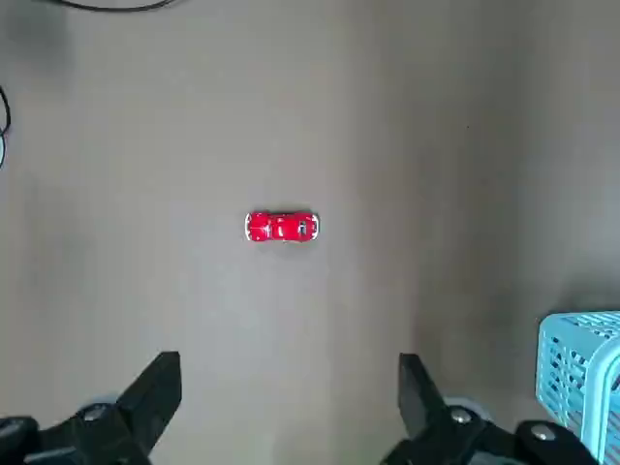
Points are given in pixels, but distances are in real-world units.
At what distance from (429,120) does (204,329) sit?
512 mm

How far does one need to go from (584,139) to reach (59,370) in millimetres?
973

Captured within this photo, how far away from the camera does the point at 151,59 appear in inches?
22.99

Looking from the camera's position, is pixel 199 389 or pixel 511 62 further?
pixel 199 389

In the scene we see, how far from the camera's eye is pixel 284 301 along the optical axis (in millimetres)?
641

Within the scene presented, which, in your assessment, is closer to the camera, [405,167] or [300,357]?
[405,167]

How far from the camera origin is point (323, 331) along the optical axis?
0.649 metres

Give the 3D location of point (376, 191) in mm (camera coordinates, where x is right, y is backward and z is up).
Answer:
(106, -616, 76)

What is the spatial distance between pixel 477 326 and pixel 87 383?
0.692 meters

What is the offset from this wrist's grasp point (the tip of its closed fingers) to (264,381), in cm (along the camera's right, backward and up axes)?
(-7.4, -50.6, -20.3)

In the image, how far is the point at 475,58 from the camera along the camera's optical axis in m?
0.587

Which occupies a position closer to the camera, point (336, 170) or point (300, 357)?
point (336, 170)

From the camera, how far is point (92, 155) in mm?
604

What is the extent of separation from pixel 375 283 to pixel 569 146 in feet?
1.267

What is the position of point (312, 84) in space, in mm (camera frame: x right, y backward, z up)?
(1, -591, 242)

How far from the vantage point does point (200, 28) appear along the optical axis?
1.896 feet

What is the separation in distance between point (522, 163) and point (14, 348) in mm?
920

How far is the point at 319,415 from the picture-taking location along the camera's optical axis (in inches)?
26.45

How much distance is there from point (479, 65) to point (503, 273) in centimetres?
34.2

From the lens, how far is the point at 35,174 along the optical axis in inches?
23.93

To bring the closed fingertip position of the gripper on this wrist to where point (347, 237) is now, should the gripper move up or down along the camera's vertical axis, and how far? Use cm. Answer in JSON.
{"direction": "up", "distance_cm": 5.1}

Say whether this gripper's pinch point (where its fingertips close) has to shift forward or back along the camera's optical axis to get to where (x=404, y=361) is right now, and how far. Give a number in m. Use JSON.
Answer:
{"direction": "back", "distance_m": 0.021}

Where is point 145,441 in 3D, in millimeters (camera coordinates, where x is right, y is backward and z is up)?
(-51, -115, -63)

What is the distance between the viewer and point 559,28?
22.87 inches

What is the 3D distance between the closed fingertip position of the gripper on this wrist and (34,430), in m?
0.087
